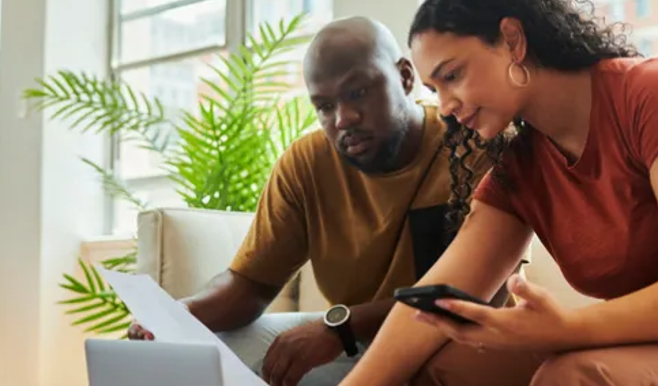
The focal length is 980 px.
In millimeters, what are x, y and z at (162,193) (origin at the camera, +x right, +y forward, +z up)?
(-697, 4199, -1)

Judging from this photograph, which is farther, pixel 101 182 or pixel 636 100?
pixel 101 182

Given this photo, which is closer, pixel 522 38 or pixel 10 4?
pixel 522 38

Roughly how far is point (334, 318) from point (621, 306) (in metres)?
0.82

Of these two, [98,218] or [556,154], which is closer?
[556,154]

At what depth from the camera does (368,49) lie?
1.93 m

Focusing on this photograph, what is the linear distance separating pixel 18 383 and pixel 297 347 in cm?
274

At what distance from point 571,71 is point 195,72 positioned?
305 cm

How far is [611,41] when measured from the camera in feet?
4.23

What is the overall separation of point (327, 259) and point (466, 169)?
489 millimetres

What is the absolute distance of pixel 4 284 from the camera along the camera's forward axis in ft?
13.9

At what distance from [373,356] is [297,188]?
2.54ft

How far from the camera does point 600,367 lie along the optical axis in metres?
0.92

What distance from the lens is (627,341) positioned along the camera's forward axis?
99 cm

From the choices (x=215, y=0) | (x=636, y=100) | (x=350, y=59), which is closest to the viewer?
(x=636, y=100)

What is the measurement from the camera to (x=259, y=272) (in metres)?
1.99

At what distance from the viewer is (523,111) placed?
128 centimetres

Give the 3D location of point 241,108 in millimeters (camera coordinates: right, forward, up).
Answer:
(-269, 3085, 261)

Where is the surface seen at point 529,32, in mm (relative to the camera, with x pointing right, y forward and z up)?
(256, 1251, 206)

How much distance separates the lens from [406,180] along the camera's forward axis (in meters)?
1.92

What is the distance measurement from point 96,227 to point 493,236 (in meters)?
3.23

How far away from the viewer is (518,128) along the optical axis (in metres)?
1.36

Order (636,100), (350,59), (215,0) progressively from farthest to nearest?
(215,0)
(350,59)
(636,100)
